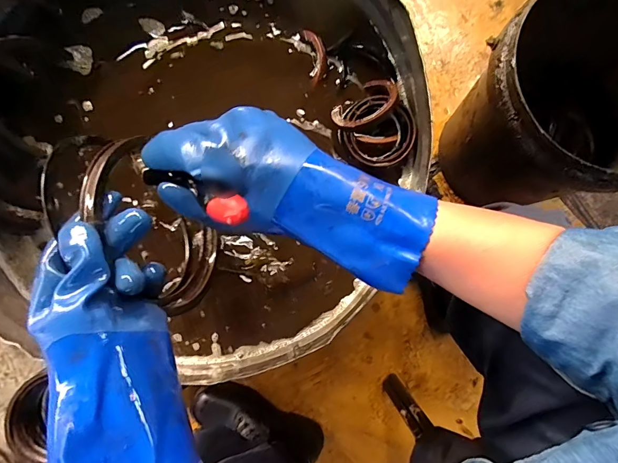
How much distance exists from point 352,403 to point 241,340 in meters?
0.38

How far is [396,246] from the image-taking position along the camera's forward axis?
0.27m

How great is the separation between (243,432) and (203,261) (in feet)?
1.22

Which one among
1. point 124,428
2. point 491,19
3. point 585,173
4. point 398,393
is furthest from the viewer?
point 491,19

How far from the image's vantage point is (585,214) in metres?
0.70

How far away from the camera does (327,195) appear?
274 mm

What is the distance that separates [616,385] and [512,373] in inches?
5.48

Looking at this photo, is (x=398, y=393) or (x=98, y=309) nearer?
(x=98, y=309)

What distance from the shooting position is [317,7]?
0.50m

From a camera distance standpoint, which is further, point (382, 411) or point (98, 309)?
point (382, 411)

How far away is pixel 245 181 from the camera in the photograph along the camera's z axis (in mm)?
269

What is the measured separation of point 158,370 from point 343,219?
0.17 metres

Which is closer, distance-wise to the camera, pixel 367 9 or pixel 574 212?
pixel 367 9

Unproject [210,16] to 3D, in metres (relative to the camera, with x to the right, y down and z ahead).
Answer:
(-0.130, -0.288, 0.506)

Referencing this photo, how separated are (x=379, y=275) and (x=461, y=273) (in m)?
0.06

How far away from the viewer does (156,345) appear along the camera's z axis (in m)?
0.29

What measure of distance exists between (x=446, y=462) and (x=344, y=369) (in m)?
0.28

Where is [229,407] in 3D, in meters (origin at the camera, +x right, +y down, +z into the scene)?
(-0.140, 0.315, 0.674)

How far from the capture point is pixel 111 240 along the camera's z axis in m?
0.30

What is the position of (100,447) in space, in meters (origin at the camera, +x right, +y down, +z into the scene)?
(-0.132, 0.138, 0.245)

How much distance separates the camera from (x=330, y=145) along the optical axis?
0.48 m

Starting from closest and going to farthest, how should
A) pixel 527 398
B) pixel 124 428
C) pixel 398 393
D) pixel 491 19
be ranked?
pixel 124 428, pixel 527 398, pixel 398 393, pixel 491 19

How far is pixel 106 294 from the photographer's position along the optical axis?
291 mm
